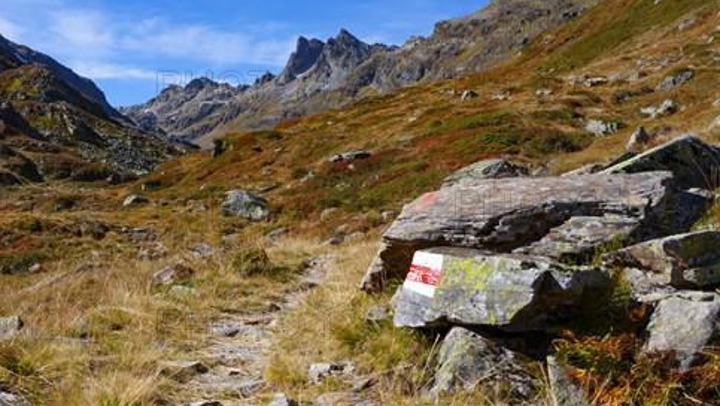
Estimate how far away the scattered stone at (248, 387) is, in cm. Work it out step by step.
Opposite edges: (231, 391), (265, 383)
True span ≈ 34.2 cm
Apparent span = √((265 - 231)² + (391 - 383)²) = 35 px
Focal length ≈ 540 px
Distance from the camera = focal length × true span / apparent span = 540 × 34.2 / 35 = 527.7 cm
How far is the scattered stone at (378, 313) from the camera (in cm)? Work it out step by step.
Opposite edges: (365, 316), (392, 311)
True span ≈ 33.2 cm
Apparent span = √((392 - 365)² + (316 - 311)²) = 27 px
Distance from the camera = focal length × true span / apparent span = 540 × 33.2 / 27 = 664.0 cm
